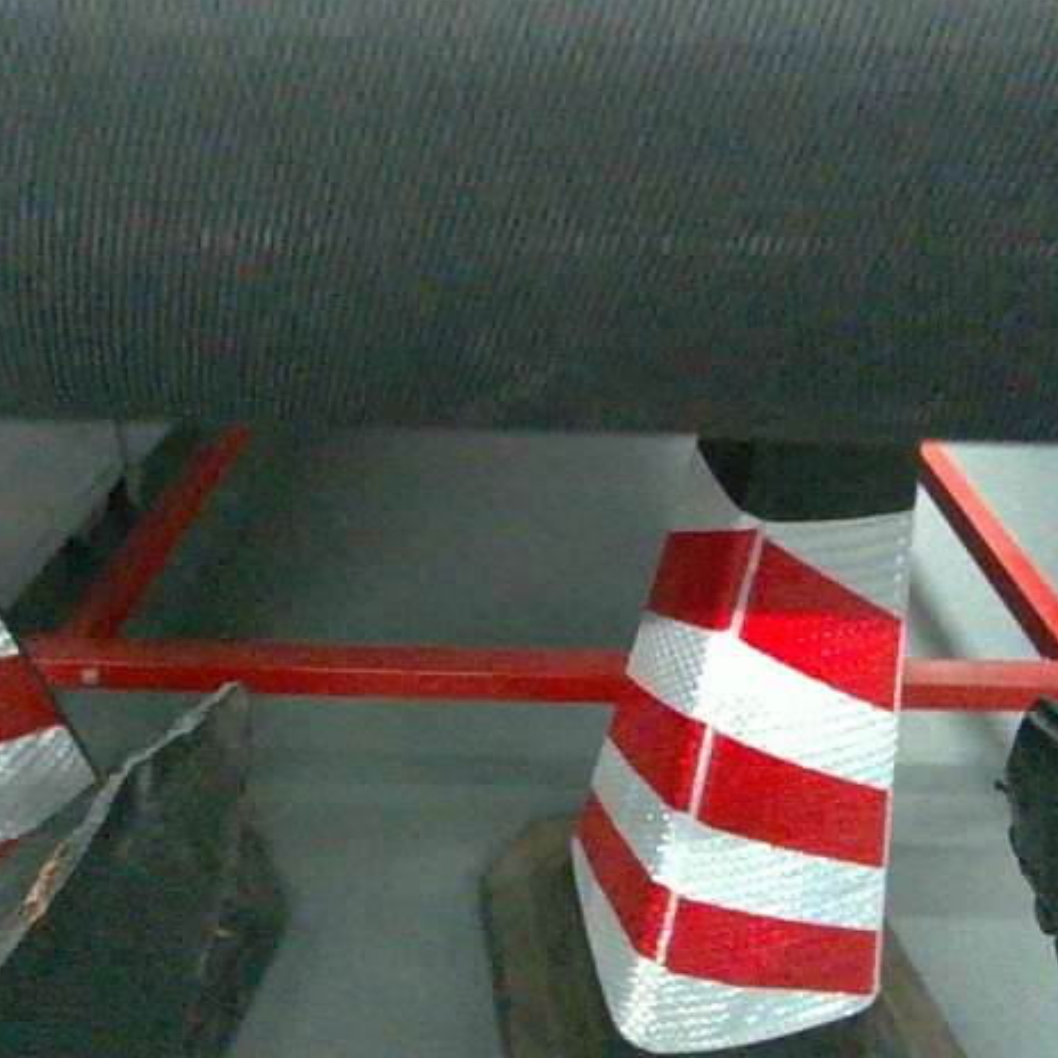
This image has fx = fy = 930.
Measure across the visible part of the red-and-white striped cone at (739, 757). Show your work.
Real span ≈ 21.0 cm
Opposite edges: (605, 748), (891, 768)
Apparent span = √((891 − 605)² + (768 − 748)²) = 287 px
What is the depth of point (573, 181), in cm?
10.5
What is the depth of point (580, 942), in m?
0.81
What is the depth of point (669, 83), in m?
0.10
